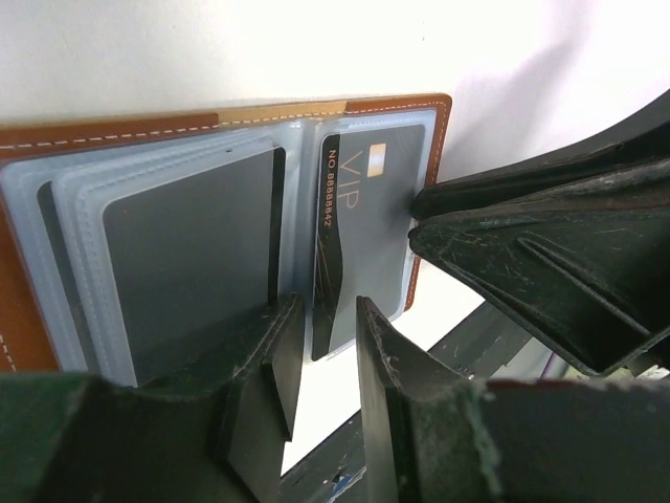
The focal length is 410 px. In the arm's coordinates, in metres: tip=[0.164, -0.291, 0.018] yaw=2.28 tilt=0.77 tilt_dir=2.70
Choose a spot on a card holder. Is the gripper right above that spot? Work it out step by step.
Card holder: pixel (161, 240)
Going straight down, the gripper lands at: (319, 294)
Gap right in the image ~ -0.048 m
Gap up in the image ~ 0.044 m
Image right, in the arm's axes = (cos(yaw), sin(yaw)) = (cos(2.28), sin(2.28)) = (-0.651, 0.759)
Image up, in the arm's axes = (-sin(yaw), cos(yaw)) = (-0.759, -0.651)
Move = gap right * image right + gap up * image up = -0.048 * (-0.651, 0.759) + 0.044 * (-0.759, -0.651) = (-0.002, -0.065) m
Goal = tip + move = (0.164, -0.291) + (-0.002, -0.065) = (0.162, -0.356) m
Distance to move = sqrt((-0.002)**2 + (-0.065)**2) = 0.065 m
Lined up (within 0.02 m)? 0.065 >= 0.02, so no
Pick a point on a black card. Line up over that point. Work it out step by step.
Black card: pixel (194, 240)
Going straight down, the gripper lands at: (319, 294)
Gap right in the image ~ -0.041 m
Gap up in the image ~ 0.040 m
Image right, in the arm's axes = (cos(yaw), sin(yaw)) = (cos(2.28), sin(2.28)) = (-0.651, 0.759)
Image up, in the arm's axes = (-sin(yaw), cos(yaw)) = (-0.759, -0.651)
Move = gap right * image right + gap up * image up = -0.041 * (-0.651, 0.759) + 0.040 * (-0.759, -0.651) = (-0.004, -0.057) m
Goal = tip + move = (0.164, -0.291) + (-0.004, -0.057) = (0.160, -0.348) m
Distance to move = sqrt((-0.004)**2 + (-0.057)**2) = 0.057 m
Lined up before the move (within 0.02 m)? 0.057 >= 0.02, so no
